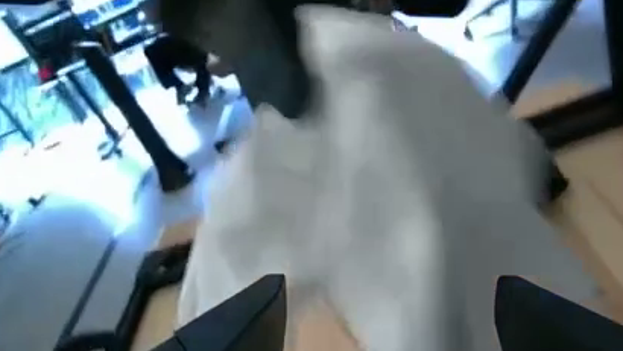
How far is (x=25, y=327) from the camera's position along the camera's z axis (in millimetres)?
2616

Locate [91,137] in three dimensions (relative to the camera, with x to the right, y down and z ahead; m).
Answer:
(-1.948, -0.330, 4.579)

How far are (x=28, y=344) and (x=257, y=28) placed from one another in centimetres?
285.0

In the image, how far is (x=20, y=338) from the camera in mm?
2548

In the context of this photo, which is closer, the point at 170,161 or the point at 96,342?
the point at 96,342

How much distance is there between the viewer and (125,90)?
10.171 ft

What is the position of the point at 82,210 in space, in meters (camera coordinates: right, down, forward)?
(-1.645, 0.259, 3.674)

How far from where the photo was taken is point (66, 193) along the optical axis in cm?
413.4

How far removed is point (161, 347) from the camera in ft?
0.230

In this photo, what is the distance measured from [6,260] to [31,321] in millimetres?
1045

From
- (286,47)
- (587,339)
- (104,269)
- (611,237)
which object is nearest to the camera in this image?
(587,339)

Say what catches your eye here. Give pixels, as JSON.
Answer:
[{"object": "hanging white cloth", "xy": [391, 224]}]

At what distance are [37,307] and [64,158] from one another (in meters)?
2.145

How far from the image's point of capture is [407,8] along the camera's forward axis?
20.6cm

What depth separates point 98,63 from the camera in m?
3.005

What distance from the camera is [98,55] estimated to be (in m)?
3.007

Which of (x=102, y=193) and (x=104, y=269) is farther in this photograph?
(x=102, y=193)

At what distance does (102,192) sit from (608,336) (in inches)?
160.42
